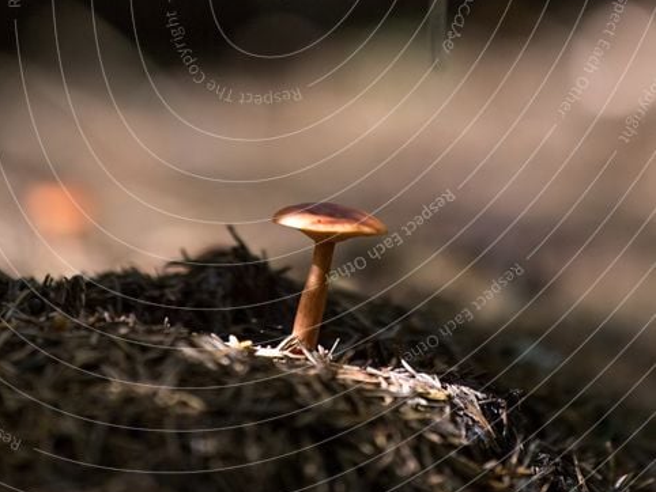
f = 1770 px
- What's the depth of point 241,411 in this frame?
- 26 in
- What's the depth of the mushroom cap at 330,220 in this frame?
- 27 in
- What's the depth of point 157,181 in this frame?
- 32 in
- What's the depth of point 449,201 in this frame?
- 31 in
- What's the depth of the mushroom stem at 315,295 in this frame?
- 28 in
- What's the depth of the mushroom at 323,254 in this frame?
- 28 in
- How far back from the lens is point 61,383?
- 26 in
